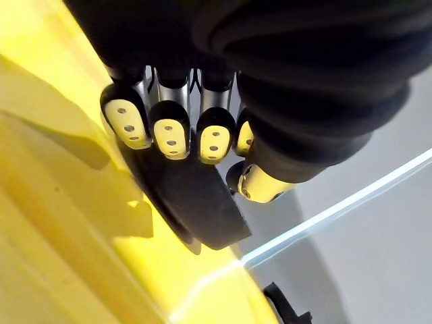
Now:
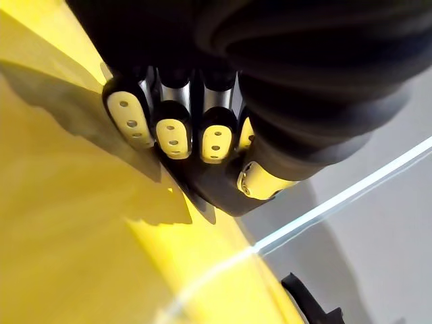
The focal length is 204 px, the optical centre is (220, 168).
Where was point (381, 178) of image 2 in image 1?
[363, 198]
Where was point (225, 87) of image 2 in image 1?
on the gripper
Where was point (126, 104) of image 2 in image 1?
moved
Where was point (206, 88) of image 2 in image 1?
on the gripper
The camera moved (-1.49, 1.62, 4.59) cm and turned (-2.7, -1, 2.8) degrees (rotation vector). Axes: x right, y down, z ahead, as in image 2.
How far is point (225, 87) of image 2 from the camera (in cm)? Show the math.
In image 1: it moves with the camera, so can't triangulate
Depth ≈ 10.9 cm
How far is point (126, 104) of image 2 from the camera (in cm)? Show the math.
In image 1: it moved, so can't triangulate
Depth ≈ 10.8 cm
